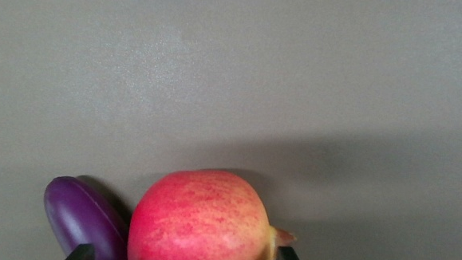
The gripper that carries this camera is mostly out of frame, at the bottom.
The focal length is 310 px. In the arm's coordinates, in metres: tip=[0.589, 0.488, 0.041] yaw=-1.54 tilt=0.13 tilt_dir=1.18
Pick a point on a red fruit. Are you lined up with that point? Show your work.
Red fruit: at (201, 242)
Spot straight below the gripper: (188, 253)
Offset right in the picture ≈ 0.011 m
Offset up in the picture ≈ 0.017 m
Picture right, in the arm's axes = (cos(yaw), sin(yaw)) = (cos(-1.54), sin(-1.54)) = (0.031, -1.000)
Picture up, in the arm's axes = (-sin(yaw), cos(yaw)) = (1.000, 0.031)
Move = offset right · picture right + offset up · picture up = 0.011 · (0.031, -1.000) + 0.017 · (1.000, 0.031) = (0.017, -0.010) m
New position = tip + move = (0.589, 0.488) + (0.017, -0.010) = (0.606, 0.478) m
Length of the move = √(0.017² + (-0.010)²) = 0.01972 m
Lined up (within 0.02 m)? 0.01972 < 0.02, so yes
